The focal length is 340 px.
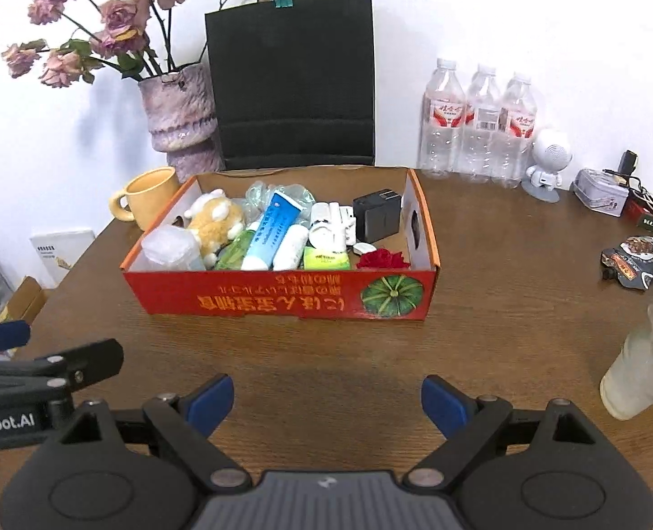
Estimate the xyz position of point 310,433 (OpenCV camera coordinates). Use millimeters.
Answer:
(-14, 137, 250)

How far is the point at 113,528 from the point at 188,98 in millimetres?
599

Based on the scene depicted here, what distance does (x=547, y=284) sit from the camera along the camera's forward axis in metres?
0.366

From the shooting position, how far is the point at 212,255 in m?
0.400

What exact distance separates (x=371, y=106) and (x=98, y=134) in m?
0.665

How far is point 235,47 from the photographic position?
41.9cm

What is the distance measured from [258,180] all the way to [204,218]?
111mm

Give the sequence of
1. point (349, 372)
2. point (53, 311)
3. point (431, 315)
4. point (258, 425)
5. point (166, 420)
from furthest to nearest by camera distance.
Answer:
point (53, 311), point (431, 315), point (349, 372), point (258, 425), point (166, 420)

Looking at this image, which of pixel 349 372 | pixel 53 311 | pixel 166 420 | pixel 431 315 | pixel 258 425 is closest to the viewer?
pixel 166 420

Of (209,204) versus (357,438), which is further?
(209,204)

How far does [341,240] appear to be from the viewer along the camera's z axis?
38.0 cm

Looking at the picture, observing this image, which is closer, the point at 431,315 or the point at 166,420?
the point at 166,420

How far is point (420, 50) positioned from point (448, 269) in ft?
1.274

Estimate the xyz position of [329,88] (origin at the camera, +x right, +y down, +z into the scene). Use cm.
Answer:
(0.3, -26.1, 44.8)

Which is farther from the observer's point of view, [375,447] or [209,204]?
[209,204]

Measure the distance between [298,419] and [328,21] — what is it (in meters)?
0.487

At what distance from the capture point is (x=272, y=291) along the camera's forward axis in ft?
1.041

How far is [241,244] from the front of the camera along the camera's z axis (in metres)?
0.393

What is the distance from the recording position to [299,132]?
0.504 metres

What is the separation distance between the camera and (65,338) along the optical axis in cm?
34.0

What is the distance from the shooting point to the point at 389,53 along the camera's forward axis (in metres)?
0.493

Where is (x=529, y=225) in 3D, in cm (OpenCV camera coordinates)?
(32.6, -7.2, 46.9)

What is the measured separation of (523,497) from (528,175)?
0.661 m
